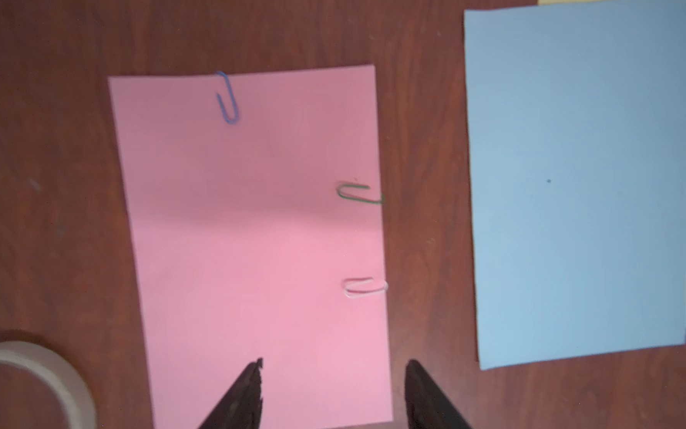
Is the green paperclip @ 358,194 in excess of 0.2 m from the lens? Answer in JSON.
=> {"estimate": false}
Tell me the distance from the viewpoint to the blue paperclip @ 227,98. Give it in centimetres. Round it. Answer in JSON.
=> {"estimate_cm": 16}
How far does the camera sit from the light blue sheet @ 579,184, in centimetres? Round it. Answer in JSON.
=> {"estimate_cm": 17}
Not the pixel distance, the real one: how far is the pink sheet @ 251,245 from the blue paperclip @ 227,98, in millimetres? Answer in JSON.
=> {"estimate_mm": 85}
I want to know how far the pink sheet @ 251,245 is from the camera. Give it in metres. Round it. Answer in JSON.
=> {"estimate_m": 0.16}
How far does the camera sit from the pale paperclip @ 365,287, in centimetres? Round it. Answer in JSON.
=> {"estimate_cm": 17}
